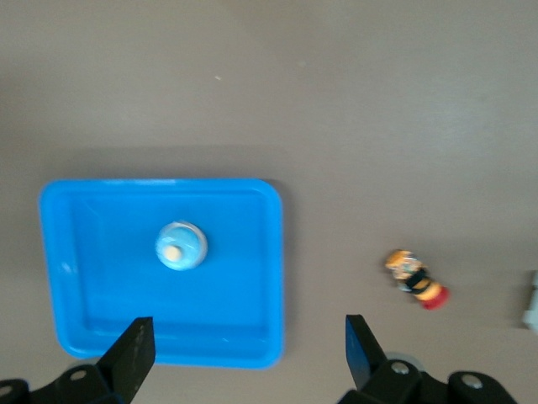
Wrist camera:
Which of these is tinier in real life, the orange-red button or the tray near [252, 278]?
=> orange-red button
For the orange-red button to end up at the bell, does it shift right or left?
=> left
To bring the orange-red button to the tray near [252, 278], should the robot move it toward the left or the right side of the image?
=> left
